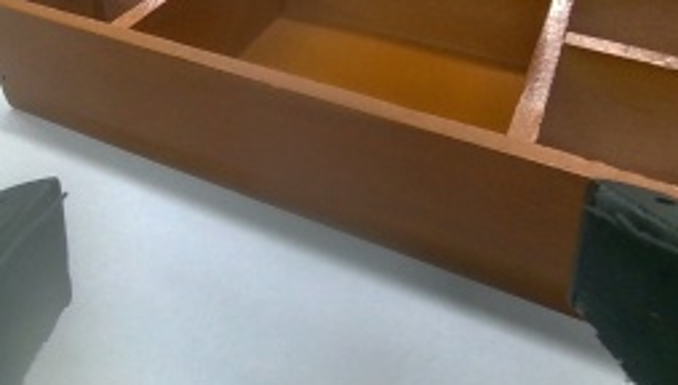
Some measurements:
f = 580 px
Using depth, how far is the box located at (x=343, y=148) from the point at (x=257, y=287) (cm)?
4.9
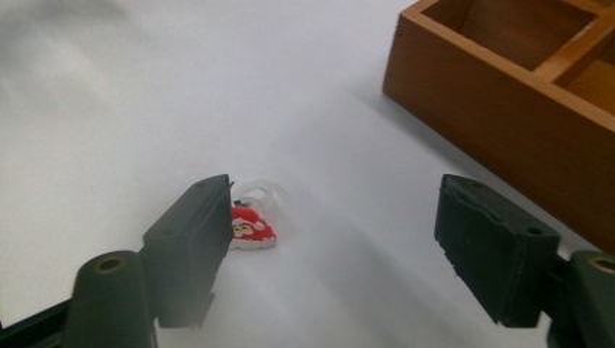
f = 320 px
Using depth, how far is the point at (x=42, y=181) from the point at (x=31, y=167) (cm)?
1.5
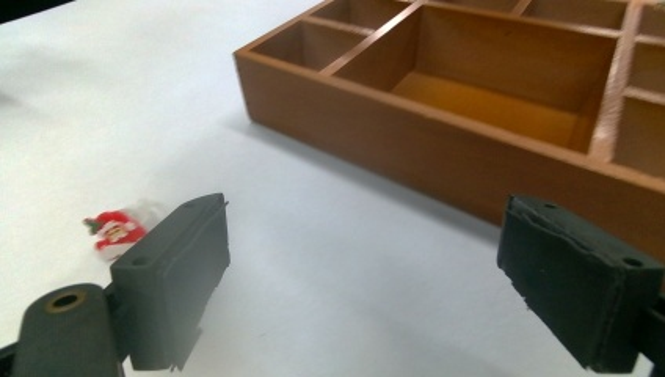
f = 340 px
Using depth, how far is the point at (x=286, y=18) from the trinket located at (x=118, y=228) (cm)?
29.1
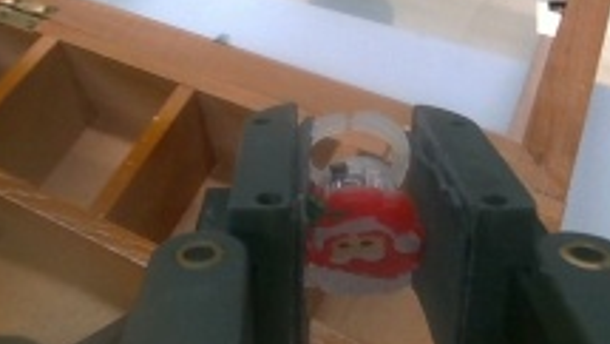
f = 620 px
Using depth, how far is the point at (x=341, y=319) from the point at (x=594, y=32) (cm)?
14.9
